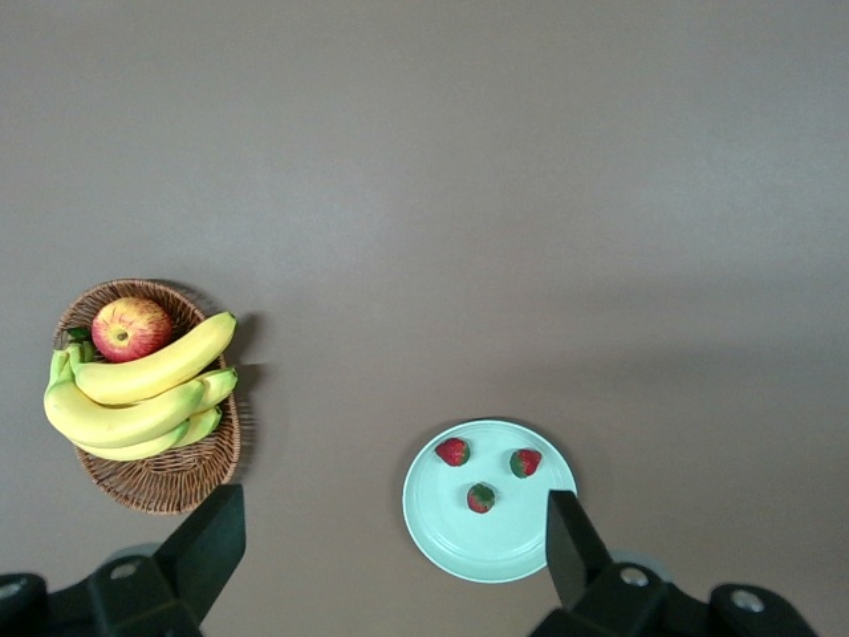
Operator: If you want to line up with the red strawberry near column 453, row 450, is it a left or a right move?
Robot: right
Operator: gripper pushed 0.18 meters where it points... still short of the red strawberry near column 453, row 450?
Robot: yes
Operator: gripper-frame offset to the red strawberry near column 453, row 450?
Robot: right 0.037 meters / down 0.116 meters / forward 0.407 meters
